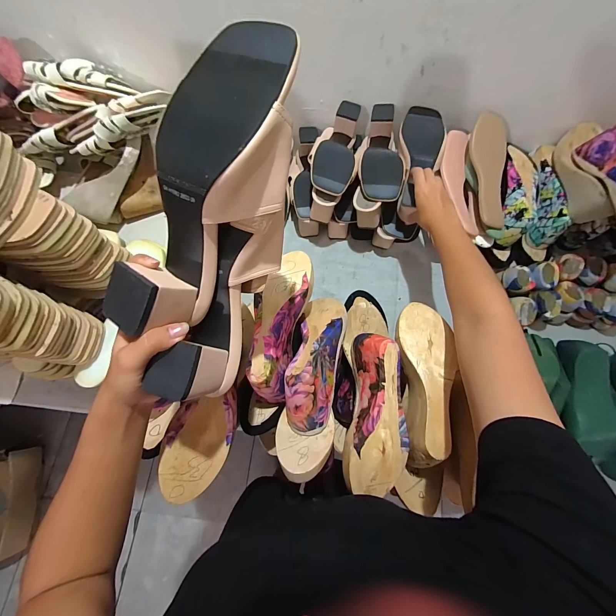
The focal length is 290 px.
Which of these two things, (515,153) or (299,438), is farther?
(515,153)

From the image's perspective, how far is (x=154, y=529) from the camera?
119.5 centimetres

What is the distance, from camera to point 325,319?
0.46 meters

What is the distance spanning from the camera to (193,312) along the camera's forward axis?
10.29 inches

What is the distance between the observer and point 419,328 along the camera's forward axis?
0.43 m

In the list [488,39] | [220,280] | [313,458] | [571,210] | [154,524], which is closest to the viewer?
[220,280]

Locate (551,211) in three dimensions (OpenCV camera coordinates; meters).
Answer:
(0.537, -0.212, 0.643)

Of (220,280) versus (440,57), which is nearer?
(220,280)

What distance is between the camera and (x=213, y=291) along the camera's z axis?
10.35 inches

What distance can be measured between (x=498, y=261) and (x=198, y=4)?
30.60 inches

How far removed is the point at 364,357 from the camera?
0.43 meters

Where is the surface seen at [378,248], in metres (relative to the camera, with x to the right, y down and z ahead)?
(0.169, -0.144, 0.701)

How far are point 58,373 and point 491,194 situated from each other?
877mm

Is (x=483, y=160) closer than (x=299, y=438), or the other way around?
(x=299, y=438)

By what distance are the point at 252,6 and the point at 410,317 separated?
58.8 cm

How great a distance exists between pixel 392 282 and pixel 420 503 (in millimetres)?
431

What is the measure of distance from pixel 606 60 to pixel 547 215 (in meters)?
0.30

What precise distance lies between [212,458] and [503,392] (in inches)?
13.08

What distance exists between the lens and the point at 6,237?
317mm

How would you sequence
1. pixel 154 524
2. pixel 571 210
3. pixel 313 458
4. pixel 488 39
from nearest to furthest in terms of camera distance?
pixel 313 458, pixel 488 39, pixel 571 210, pixel 154 524

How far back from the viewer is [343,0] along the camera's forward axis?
0.48 meters

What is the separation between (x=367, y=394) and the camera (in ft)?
1.34

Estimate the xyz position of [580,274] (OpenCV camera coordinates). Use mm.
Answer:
(585, -72, 628)
